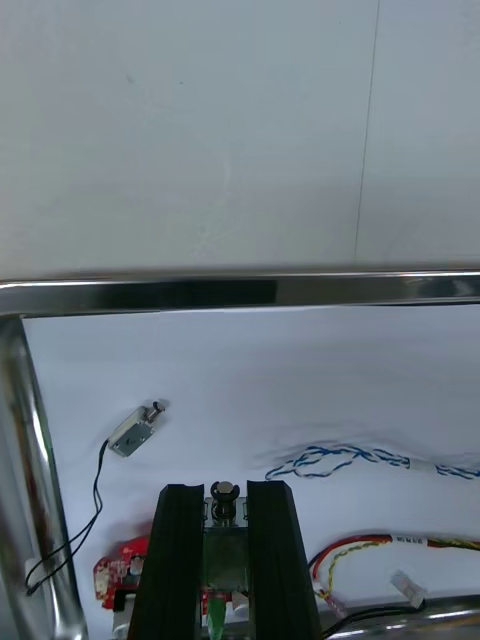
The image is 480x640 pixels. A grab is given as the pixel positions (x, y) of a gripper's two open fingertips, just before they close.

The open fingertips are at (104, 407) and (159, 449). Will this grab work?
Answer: Yes

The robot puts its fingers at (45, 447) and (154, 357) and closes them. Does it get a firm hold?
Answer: No

